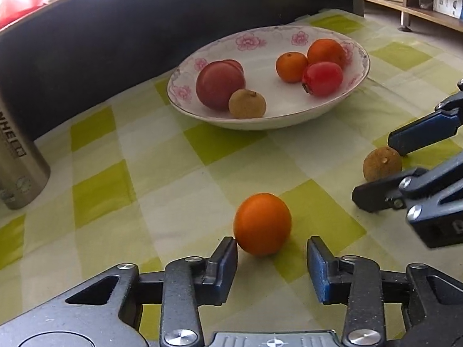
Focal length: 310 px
Operator: If y coordinates were measured upward from the bottom edge of the photo, which of the red tomato at (322, 77) or the small brownish fruit at (382, 162) would have the smaller y?
A. the small brownish fruit
B. the red tomato
Robot: A.
Operator: To push the red tomato at (322, 77) off the farther of the photo's left and right edges, which side of it do I poke, left or right?
A. right
B. left
Robot: A.
